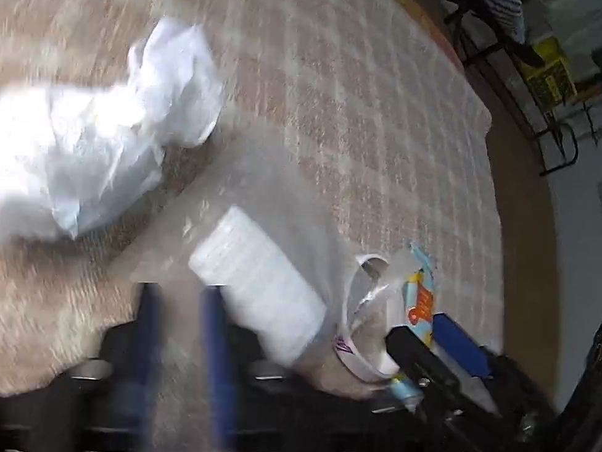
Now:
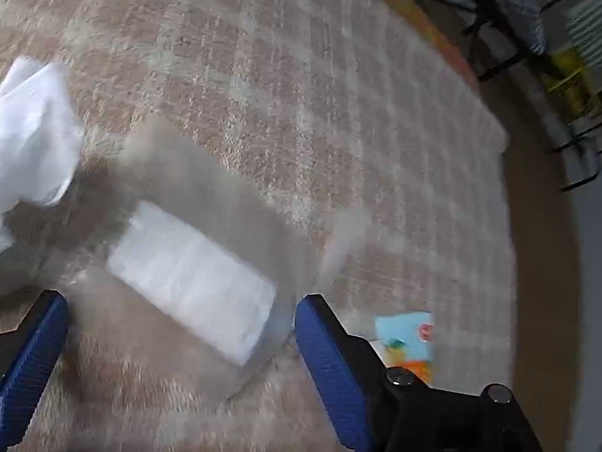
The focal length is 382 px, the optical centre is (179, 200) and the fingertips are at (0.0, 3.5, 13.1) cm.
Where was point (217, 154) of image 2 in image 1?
[283, 117]
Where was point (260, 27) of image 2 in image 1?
[300, 14]
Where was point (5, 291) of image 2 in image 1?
[128, 234]
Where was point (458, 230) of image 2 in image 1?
[456, 195]
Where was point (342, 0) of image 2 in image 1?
out of view
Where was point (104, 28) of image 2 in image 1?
[184, 6]
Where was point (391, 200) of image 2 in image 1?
[406, 165]
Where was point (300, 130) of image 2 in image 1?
[337, 102]
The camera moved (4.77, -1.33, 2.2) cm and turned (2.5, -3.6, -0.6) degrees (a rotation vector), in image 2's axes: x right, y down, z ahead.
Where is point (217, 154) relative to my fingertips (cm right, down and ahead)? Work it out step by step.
Same point in image 1: (283, 117)
Lens distortion: small
With the camera's turn undone = (283, 117) rotated by (-2.5, 3.6, 0.6) degrees = (309, 134)
Disparity in x = 309 − 217 = 92 px
Pixels from centre = 309 − 179 = 130 px
Depth = (focal length × move right − pixels from centre × move ahead) ÷ disparity = (382 × 4.77 − 130 × 2.2) ÷ 92 = (1822.14 − 286) ÷ 92 = 1536.14 ÷ 92 = 16.7 cm
Right of the camera = (x − centre x) × depth ÷ focal length = (217 − 179) × 16.7 ÷ 382 = 1.7 cm
Down from the camera = (y − centre y) × depth ÷ focal length = (154 − 200) × 16.7 ÷ 382 = -2.0 cm
Offset = (right, down, depth) − fingertips = (1.7, -2.0, 16.7) − (0.0, 3.5, 13.1) = (1.7, -5.5, 3.6) cm
Would the fingertips close on that exact spot? no
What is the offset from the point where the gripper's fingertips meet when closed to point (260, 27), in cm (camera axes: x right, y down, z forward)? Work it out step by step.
Same point in image 1: (300, 14)
Lens distortion: too large to triangulate
Depth ≈ 19.5 cm
Right of the camera ≈ 4.5 cm
Down from the camera ≈ -9.7 cm
Offset = (right, down, depth) − fingertips = (4.5, -9.7, 19.5) − (0.0, 3.5, 13.1) = (4.5, -13.2, 6.4) cm
Would the fingertips close on that exact spot? no
